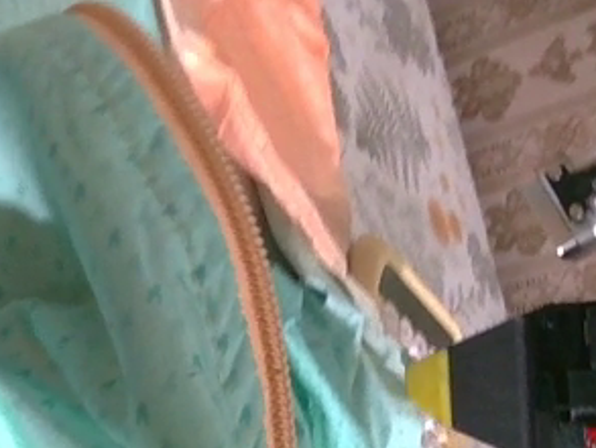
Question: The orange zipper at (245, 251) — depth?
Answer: 10.1 cm.

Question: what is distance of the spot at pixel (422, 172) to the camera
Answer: About 64.1 cm from the camera.

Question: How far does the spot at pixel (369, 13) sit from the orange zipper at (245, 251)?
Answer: Just about 56.8 cm.

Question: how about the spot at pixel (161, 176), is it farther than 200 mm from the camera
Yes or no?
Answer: no

